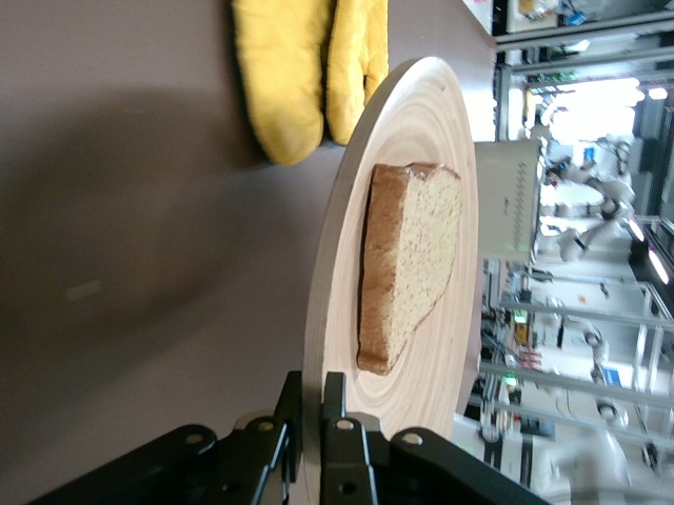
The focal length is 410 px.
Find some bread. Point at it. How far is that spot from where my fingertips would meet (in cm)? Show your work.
Where the fingertips would meet: at (314, 411), depth: about 16.4 cm
Bread: at (411, 254), depth: about 21.5 cm
Ahead = object depth - fingertip depth = 21.5 - 16.4 = 5.1 cm
Right of the fingertips: about 4.8 cm
Down from the fingertips: about -6.4 cm
Total distance = sqrt(ahead^2 + right^2 + down^2) = sqrt(5.1^2 + 4.8^2 + (-6.4)^2) = 9.5 cm
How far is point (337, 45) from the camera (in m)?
0.331
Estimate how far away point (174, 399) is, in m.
0.242
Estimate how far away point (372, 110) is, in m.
0.168
